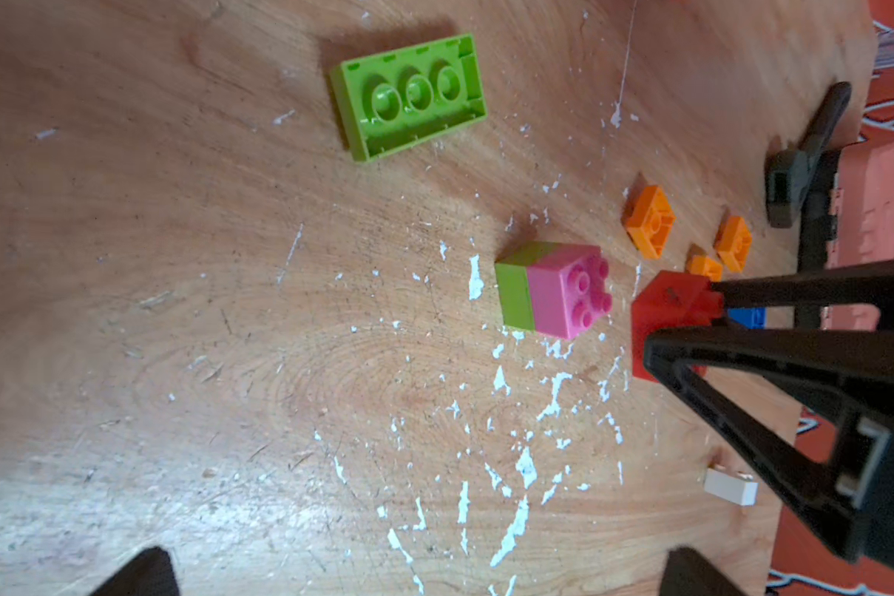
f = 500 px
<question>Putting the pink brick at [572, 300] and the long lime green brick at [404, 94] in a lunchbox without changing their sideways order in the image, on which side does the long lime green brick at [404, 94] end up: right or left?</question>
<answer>left</answer>
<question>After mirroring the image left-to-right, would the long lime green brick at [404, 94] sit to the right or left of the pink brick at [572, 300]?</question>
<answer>right</answer>
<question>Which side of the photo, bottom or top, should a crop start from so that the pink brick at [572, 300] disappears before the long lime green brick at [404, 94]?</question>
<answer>bottom</answer>
